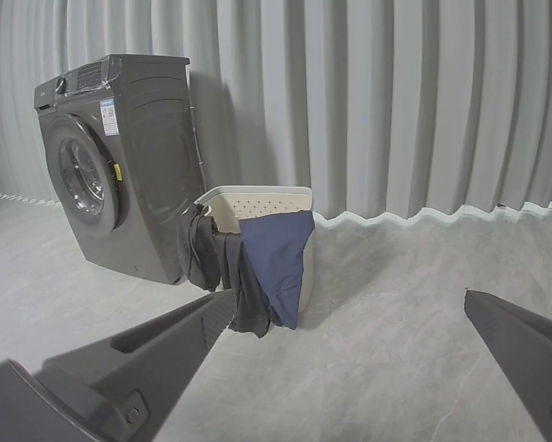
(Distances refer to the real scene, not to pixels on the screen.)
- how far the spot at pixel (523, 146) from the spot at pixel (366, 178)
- 33 inches.
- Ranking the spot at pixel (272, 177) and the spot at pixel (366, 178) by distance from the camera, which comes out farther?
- The spot at pixel (272, 177).
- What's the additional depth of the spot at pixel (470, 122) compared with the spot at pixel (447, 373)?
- 12 inches.
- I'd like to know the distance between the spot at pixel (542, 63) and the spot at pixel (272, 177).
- 58 inches.
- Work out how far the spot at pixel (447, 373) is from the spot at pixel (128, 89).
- 48 inches.
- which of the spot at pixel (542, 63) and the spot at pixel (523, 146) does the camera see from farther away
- The spot at pixel (523, 146).
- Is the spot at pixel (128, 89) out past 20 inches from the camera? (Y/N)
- Y.
